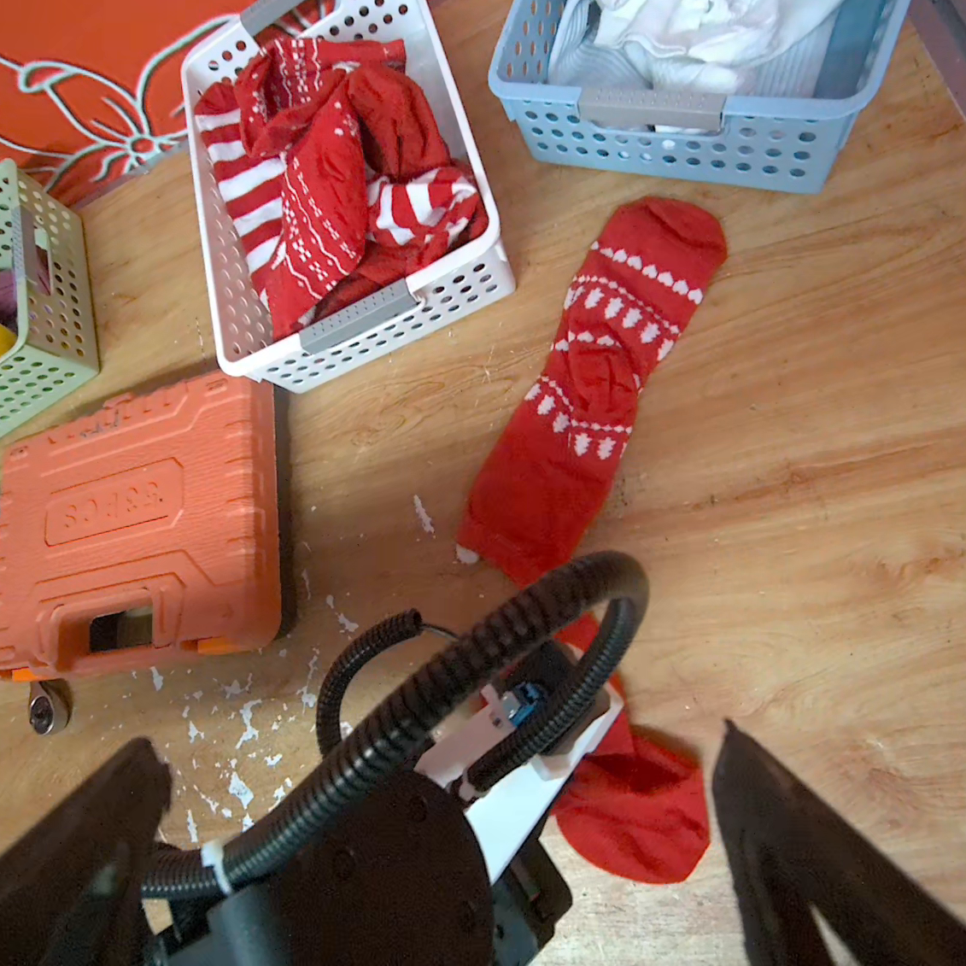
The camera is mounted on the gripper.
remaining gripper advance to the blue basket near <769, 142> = 30.1 centimeters
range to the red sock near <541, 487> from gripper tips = 28.2 centimeters
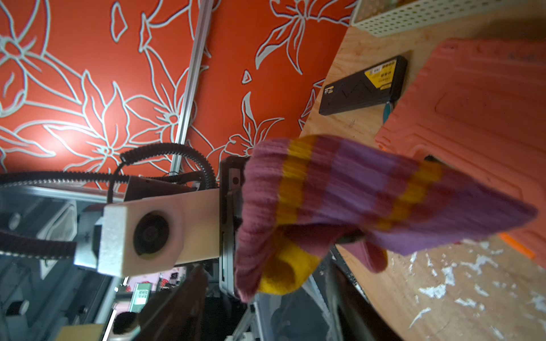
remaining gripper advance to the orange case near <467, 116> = 20.0 centimeters
